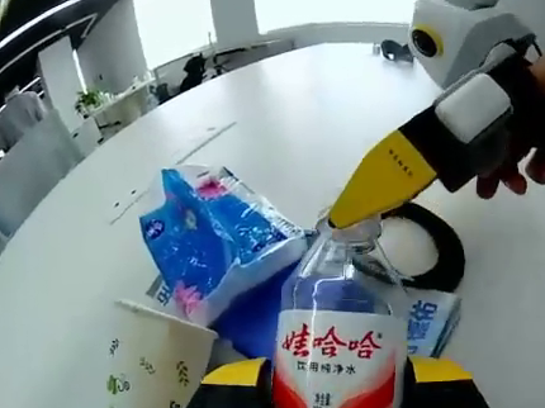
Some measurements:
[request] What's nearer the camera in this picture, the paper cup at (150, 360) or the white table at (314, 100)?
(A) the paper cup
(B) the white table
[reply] A
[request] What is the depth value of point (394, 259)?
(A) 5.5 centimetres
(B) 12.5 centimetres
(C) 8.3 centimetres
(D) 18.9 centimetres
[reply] D
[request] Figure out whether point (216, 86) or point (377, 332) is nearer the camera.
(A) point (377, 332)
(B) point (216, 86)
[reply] A
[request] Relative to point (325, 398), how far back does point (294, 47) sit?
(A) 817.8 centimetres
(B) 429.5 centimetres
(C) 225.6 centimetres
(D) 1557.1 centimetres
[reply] C
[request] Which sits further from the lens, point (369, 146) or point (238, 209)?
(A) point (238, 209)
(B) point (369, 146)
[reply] B
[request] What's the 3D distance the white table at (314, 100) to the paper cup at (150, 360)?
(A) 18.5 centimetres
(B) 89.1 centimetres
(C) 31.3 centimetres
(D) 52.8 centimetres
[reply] D
